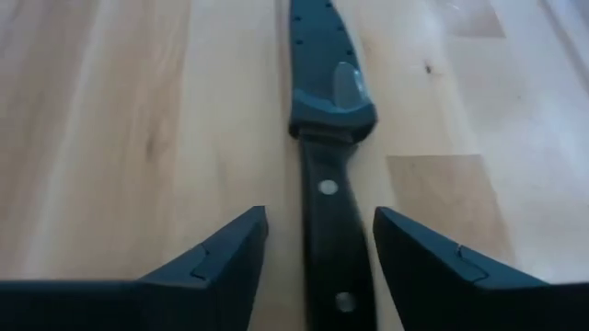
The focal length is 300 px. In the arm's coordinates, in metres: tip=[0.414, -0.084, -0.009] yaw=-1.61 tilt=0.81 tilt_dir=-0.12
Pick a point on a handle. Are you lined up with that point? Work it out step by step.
Handle: pixel (328, 211)
Going straight down, the gripper lands at: (324, 220)
Gap right in the picture ~ 0.000 m
Gap up in the picture ~ -0.001 m
Picture right, in the arm's axes = (cos(yaw), sin(yaw)) = (cos(-1.61), sin(-1.61)) = (-0.039, -0.999)
Picture up, in the arm's axes = (-sin(yaw), cos(yaw)) = (0.999, -0.039)
Move = gap right * picture right + gap up * picture up = 0.000 * (-0.039, -0.999) + (-0.001) * (0.999, -0.039) = (-0.001, 0.000) m
Target = tip + move = (0.414, -0.084) + (-0.001, 0.000) = (0.413, -0.084) m
Length of the move = sqrt((-0.001)**2 + 0.000**2) = 0.001 m
Lined up (within 0.02 m)? 0.001 < 0.02, so yes
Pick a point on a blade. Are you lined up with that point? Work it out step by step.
Blade: pixel (321, 55)
Going straight down, the gripper lands at: (324, 220)
Gap right in the picture ~ 0.000 m
Gap up in the picture ~ 0.069 m
Picture right, in the arm's axes = (cos(yaw), sin(yaw)) = (cos(-1.61), sin(-1.61)) = (-0.039, -0.999)
Picture up, in the arm's axes = (-sin(yaw), cos(yaw)) = (0.999, -0.039)
Move = gap right * picture right + gap up * picture up = 0.000 * (-0.039, -0.999) + 0.069 * (0.999, -0.039) = (0.069, -0.003) m
Target = tip + move = (0.414, -0.084) + (0.069, -0.003) = (0.483, -0.087) m
Length of the move = sqrt(0.069**2 + (-0.003)**2) = 0.069 m
Lined up (within 0.02 m)? 0.069 >= 0.02, so no
